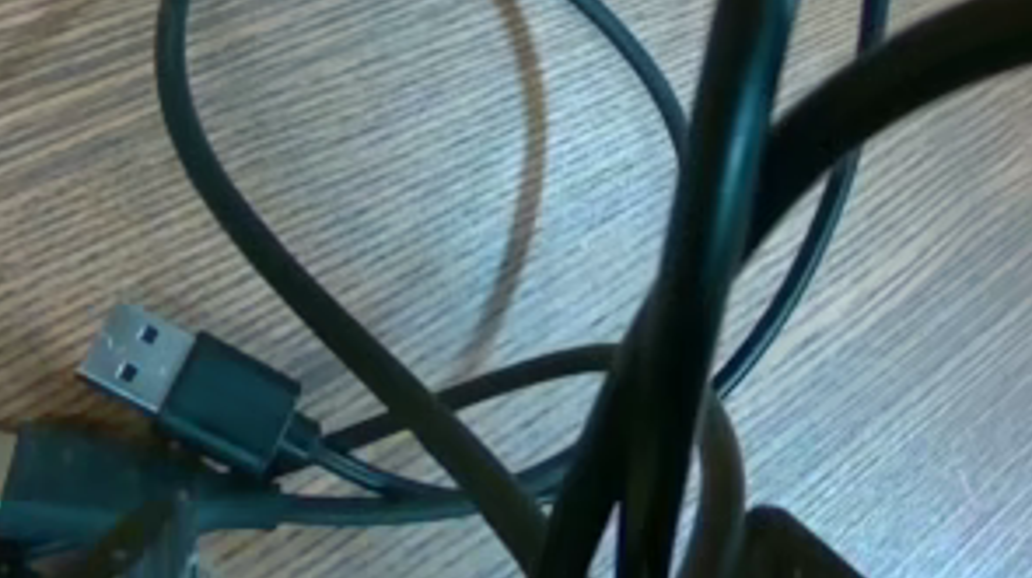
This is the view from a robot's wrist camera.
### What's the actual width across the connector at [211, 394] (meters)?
0.015 m

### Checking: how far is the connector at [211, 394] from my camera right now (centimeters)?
16.5 cm

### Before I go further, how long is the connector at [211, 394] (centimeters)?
3.5 cm

